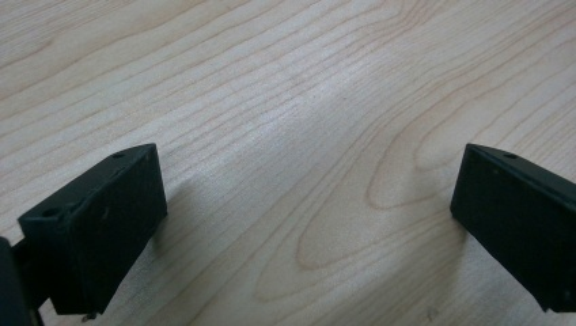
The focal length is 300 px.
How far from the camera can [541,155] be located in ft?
0.339

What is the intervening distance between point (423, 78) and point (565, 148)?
0.055 meters

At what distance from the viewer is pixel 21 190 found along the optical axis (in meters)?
0.097

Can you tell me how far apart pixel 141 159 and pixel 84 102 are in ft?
0.186

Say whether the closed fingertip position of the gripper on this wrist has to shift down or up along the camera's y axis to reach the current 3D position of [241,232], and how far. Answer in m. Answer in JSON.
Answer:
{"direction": "down", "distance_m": 0.020}

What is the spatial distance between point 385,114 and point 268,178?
1.94 inches

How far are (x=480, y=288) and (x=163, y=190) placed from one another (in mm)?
100

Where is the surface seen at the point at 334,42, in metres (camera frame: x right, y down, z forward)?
(0.019, -0.050, 0.121)

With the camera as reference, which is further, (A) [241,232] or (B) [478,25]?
(B) [478,25]

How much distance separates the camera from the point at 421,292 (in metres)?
0.086

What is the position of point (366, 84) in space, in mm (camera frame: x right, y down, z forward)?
(30, -30, 114)

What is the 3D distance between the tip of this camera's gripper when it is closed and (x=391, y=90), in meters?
0.042

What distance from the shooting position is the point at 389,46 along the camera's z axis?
0.396 feet

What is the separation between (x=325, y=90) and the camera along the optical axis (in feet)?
0.369

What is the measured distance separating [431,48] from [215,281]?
0.394 feet

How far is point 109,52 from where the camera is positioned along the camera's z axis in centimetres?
11.8

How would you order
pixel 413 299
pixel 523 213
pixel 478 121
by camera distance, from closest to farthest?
pixel 523 213 → pixel 413 299 → pixel 478 121

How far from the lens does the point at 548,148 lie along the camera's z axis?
104mm

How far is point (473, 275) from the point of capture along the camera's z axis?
0.289 feet

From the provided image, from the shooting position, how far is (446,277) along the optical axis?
8.8 cm

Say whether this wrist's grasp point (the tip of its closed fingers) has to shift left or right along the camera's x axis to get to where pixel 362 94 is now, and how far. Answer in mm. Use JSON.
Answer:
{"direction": "right", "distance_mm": 18}

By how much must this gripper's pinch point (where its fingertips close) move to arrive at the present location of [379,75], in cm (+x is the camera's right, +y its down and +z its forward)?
(2.6, -3.6, 0.4)

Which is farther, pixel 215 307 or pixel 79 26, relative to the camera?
pixel 79 26

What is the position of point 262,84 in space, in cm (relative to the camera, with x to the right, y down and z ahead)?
(-1.0, -3.0, 11.3)

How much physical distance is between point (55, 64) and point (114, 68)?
0.024 metres

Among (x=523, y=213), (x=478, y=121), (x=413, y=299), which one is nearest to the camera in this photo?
(x=523, y=213)

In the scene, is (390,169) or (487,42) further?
(487,42)
